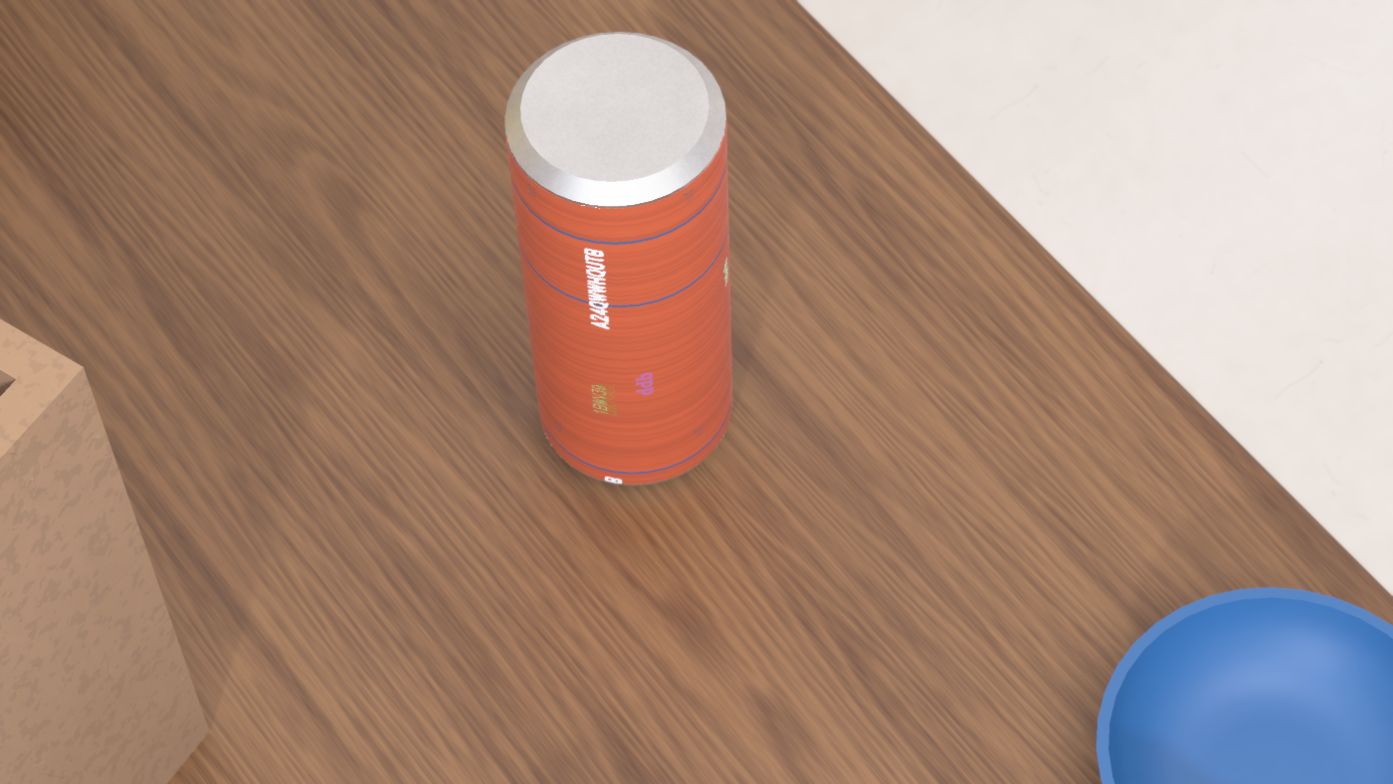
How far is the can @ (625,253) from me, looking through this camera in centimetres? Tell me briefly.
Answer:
The camera sees the can @ (625,253) at a depth of 72.4 centimetres.
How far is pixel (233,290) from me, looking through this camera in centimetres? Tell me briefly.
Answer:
The camera sees pixel (233,290) at a depth of 85.7 centimetres.
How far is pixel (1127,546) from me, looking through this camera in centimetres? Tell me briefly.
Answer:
The camera sees pixel (1127,546) at a depth of 80.5 centimetres.
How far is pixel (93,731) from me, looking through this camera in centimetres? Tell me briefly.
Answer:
The camera sees pixel (93,731) at a depth of 72.2 centimetres.
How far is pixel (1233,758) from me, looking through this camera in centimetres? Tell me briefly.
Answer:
The camera sees pixel (1233,758) at a depth of 76.6 centimetres.
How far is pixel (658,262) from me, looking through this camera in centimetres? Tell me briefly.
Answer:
The camera sees pixel (658,262) at a depth of 73.0 centimetres.
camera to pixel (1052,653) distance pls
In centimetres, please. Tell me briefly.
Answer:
The distance between the lens and pixel (1052,653) is 78.8 centimetres.
